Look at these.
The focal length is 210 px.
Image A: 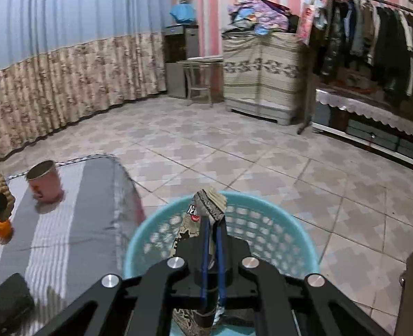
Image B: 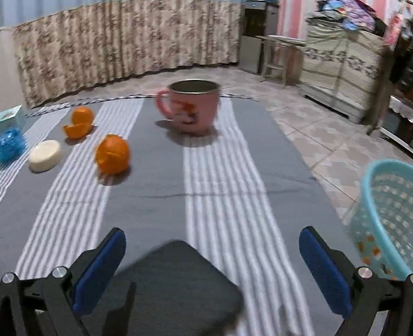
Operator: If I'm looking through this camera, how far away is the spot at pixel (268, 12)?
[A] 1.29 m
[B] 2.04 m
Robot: B
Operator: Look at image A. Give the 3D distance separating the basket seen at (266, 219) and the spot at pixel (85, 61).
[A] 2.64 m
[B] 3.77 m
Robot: A
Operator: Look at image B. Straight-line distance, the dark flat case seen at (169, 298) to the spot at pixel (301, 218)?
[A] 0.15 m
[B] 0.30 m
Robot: A
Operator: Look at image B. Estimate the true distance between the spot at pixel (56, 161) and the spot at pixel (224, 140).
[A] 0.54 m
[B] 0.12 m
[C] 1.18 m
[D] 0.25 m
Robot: D
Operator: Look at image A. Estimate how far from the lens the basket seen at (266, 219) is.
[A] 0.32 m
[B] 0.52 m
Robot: A
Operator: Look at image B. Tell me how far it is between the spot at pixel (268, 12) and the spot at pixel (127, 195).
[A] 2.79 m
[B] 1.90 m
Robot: A
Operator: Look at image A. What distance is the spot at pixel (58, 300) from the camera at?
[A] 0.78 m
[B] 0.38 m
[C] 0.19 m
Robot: C
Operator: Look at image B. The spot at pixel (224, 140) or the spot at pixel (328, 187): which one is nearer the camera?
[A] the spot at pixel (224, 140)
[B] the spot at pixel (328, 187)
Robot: A
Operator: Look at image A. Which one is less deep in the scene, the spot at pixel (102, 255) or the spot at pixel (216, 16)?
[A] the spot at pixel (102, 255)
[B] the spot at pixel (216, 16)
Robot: A
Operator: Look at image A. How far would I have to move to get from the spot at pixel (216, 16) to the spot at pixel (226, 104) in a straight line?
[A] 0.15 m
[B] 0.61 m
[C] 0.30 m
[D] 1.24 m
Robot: D
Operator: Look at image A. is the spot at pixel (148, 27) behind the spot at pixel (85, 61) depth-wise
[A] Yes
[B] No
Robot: A
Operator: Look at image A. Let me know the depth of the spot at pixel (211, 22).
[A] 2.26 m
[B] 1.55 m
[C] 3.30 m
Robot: A
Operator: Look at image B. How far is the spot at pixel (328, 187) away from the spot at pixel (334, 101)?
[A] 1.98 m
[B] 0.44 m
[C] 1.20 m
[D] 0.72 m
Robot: C
